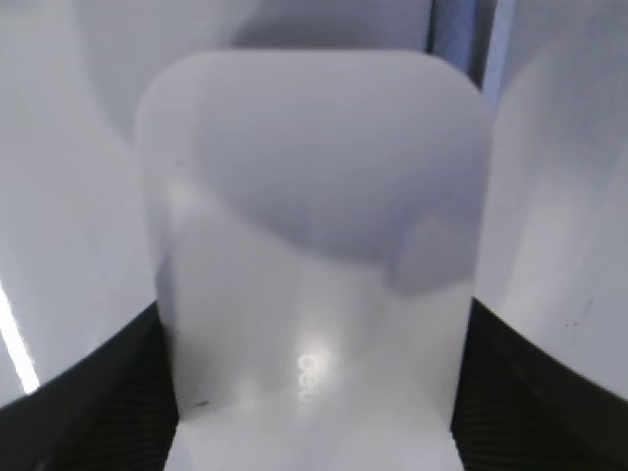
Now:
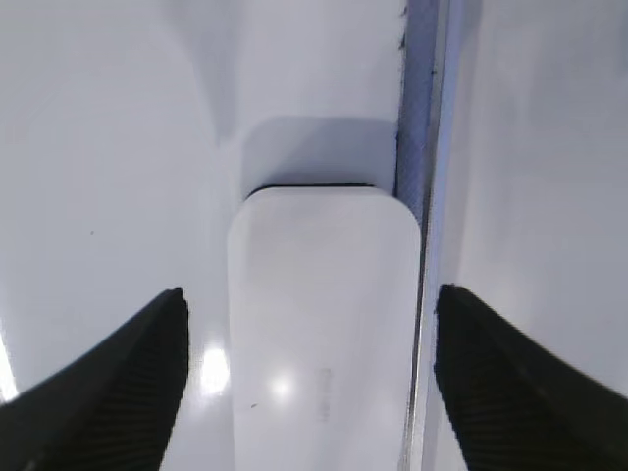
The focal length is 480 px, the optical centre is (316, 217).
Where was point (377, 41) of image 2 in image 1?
out of view
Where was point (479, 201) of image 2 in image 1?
[540, 81]
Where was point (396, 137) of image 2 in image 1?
out of view
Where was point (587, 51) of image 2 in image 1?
out of view
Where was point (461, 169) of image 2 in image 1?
[522, 31]
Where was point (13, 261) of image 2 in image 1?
out of view
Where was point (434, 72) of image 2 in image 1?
out of view
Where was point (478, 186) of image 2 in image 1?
[542, 59]
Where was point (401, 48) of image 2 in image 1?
out of view
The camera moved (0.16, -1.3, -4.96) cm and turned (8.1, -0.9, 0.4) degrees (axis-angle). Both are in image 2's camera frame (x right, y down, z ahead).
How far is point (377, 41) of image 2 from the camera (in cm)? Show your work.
In image 1: out of view, so can't triangulate
Depth ≈ 16.3 cm
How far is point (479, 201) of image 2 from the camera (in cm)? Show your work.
In image 1: (540, 81)
Lens distortion: small
Corrected for the turn = (540, 81) rotated by (-8.1, 0.9, -0.4) degrees = (542, 150)
Disparity in x = 542 - 479 = 63 px
Pixels from centre = 542 - 316 = 226 px
Depth = (focal length · move right - pixels from centre · move ahead) / disparity = (480 · 0.16 - 226 · (-4.96)) / 63 = (76.8 - (-1120.96)) / 63 = 1197.76 / 63 = 19.0 cm
